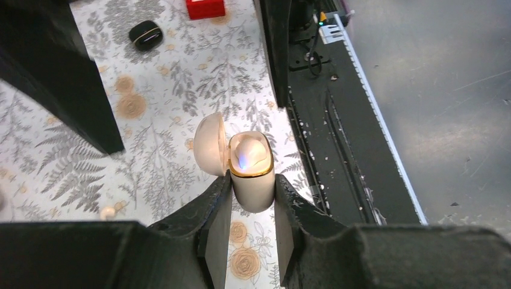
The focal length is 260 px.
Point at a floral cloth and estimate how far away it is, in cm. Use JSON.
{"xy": [199, 76], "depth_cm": 42.3}
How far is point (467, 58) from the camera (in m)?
0.44
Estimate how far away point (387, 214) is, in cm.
36.2
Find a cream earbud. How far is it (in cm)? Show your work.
Position in the image: (250, 150)
Edge pixels: (236, 156), (265, 147)
Span in pixels = sqrt((265 - 236)**2 + (156 - 147)**2) = 30 px
Physical span ~ 1.5 cm
Distance = focal length * physical span / span in pixels = 260 * 1.5 / 30 = 13.0 cm
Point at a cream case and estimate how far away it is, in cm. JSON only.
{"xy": [220, 156], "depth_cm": 12.2}
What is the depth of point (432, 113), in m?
0.41
